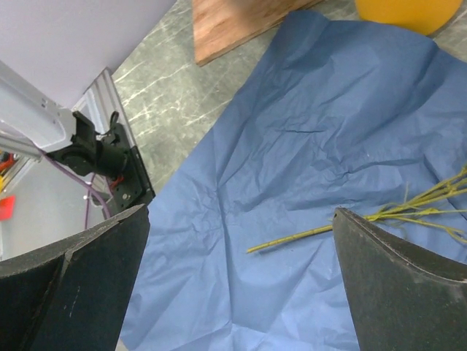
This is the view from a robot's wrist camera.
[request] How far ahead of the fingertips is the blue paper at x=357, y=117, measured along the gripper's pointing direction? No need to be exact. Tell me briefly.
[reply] 220 mm along the approach axis.
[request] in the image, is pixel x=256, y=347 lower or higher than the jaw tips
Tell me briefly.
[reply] In the image, pixel x=256, y=347 appears lower than the jaw tips.
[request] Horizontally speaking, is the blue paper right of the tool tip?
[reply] yes
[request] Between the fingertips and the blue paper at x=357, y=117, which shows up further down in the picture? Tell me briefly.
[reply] The fingertips are further down in the picture.
